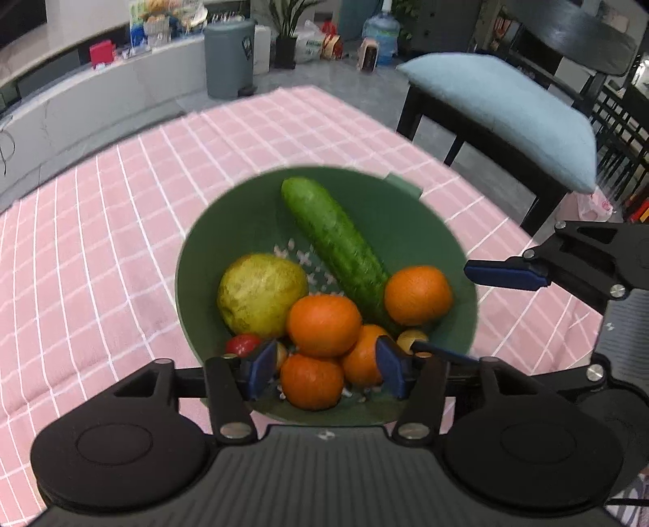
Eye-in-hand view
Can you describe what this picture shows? A gripper with dark jaws reaches into a green bowl of fruit and vegetables, including orange fruits, a cucumber and a yellow-green pear, with a cushioned chair and other household items in the background.
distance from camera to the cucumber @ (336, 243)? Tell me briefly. Looking through the camera, the cucumber @ (336, 243) is about 0.22 m away.
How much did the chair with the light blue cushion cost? Can't tell from the photo
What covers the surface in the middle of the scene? A pink cloth with white grid lines
